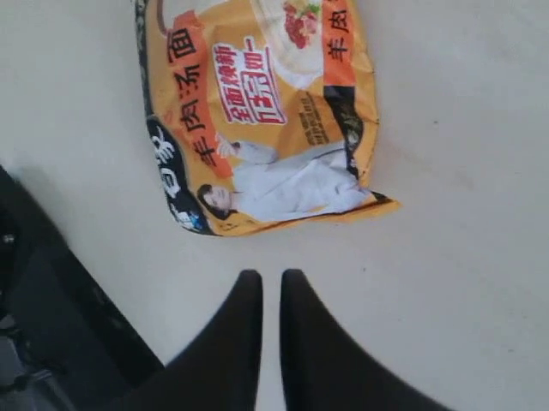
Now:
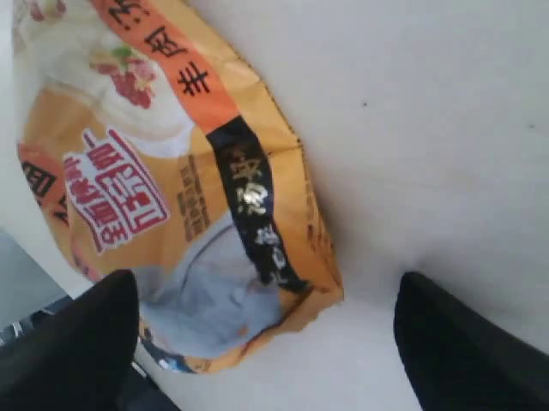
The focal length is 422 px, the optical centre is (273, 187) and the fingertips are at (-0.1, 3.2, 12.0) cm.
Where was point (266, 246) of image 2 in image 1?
[355, 169]
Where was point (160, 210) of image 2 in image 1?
[280, 116]
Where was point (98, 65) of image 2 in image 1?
[288, 4]
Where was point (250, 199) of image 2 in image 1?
[350, 139]
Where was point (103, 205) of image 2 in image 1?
[236, 91]
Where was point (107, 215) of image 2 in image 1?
[237, 100]
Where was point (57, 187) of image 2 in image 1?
[191, 58]
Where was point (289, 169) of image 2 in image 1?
[369, 134]
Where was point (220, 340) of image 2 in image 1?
[292, 209]
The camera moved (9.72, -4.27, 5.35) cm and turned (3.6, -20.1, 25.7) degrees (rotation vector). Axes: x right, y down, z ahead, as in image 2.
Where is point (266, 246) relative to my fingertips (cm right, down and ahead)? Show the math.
Same point in image 1: (355, 169)
Lens distortion: small
With the camera's turn undone = (355, 169) rotated by (-3.6, 20.1, -25.7) degrees = (508, 120)
Shift in x = 508 - 266 = 242 px
Pixels from centre = 508 - 273 = 235 px
Depth = (focal length * move right - pixels from centre * move ahead) / shift = (422 * 9.72 - 235 * 5.35) / 242 = (4101.84 - 1257.25) / 242 = 2844.59 / 242 = 11.8 cm
Right of the camera = (x - centre x) * depth / focal length = (266 - 273) * 11.8 / 422 = -0.2 cm
Down from the camera = (y - centre y) * depth / focal length = (246 - 187) * 11.8 / 422 = 1.6 cm
Offset = (right, down, depth) - fingertips = (-0.2, 1.6, 11.8) - (-0.1, 3.2, 12.0) = (-0.1, -1.6, -0.2) cm
If I closed now, would that point be between the fingertips? maybe
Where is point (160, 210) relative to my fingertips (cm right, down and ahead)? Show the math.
Same point in image 1: (280, 116)
Lens distortion: small
With the camera's turn undone = (280, 116) rotated by (-3.6, 20.1, -25.7) degrees = (401, 109)
Shift in x = 401 - 160 = 241 px
Pixels from centre = 401 - 273 = 128 px
Depth = (focal length * move right - pixels from centre * move ahead) / shift = (422 * 9.72 - 128 * 5.35) / 241 = (4101.84 - 684.8) / 241 = 3417.04 / 241 = 14.2 cm
Right of the camera = (x - centre x) * depth / focal length = (160 - 273) * 14.2 / 422 = -3.8 cm
Down from the camera = (y - centre y) * depth / focal length = (210 - 187) * 14.2 / 422 = 0.8 cm
Offset = (right, down, depth) - fingertips = (-3.8, 0.8, 14.2) - (-0.1, 3.2, 12.0) = (-3.7, -2.4, 2.2) cm
If I closed now, would that point be between the fingertips? no
